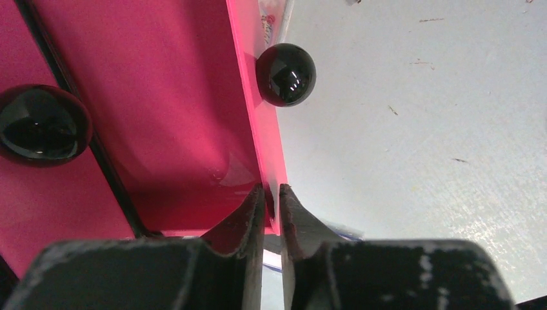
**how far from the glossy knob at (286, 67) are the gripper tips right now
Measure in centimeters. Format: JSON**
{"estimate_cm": 6}

